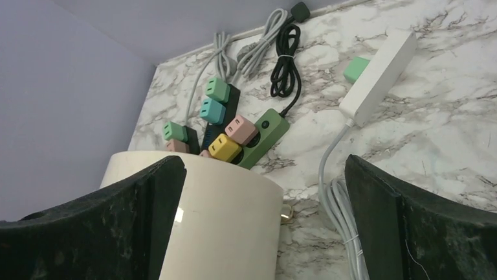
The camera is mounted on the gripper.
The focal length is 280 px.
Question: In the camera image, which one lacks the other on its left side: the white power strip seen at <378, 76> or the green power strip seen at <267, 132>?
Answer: the green power strip

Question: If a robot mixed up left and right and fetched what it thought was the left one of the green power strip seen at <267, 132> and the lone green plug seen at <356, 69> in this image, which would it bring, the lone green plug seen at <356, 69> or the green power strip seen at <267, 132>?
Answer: the lone green plug

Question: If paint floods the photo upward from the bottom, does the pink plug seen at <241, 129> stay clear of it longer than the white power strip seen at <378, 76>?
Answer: no

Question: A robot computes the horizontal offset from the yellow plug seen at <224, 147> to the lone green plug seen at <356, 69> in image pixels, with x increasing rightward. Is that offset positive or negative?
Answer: positive

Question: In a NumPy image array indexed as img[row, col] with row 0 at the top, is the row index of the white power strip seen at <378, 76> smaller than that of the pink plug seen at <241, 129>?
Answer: yes

